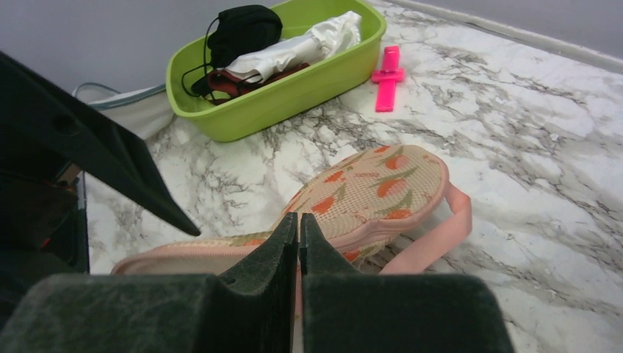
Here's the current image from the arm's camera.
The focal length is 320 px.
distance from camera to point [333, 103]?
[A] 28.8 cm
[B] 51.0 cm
B
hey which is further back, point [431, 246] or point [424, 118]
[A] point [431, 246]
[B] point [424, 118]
B
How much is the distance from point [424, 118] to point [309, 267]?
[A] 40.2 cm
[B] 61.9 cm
A
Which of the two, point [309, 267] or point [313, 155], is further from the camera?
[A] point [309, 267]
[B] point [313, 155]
B
